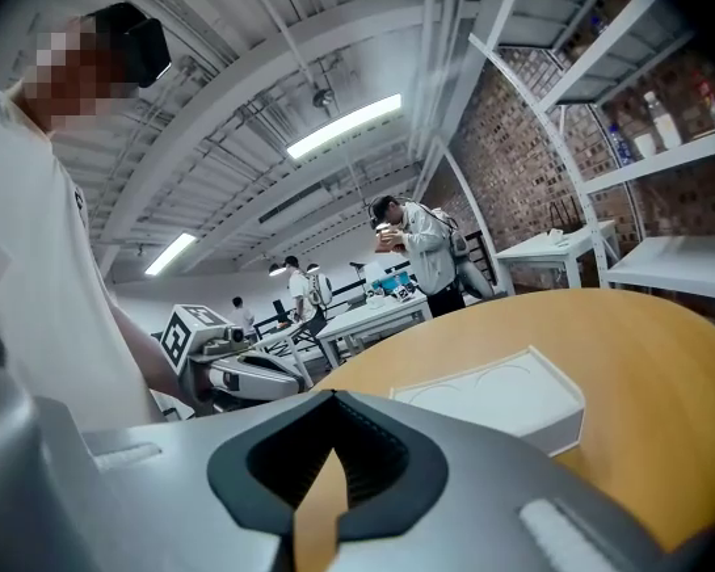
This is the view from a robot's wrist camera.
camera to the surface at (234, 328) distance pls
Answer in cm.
Approximately 22 centimeters.
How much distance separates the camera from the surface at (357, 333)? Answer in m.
I'd estimate 1.40 meters.
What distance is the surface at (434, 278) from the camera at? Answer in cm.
About 138 centimeters from the camera.
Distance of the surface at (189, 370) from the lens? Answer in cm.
About 17 centimeters from the camera.
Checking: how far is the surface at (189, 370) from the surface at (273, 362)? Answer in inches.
It's about 4 inches.
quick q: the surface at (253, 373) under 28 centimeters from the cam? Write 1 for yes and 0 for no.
1
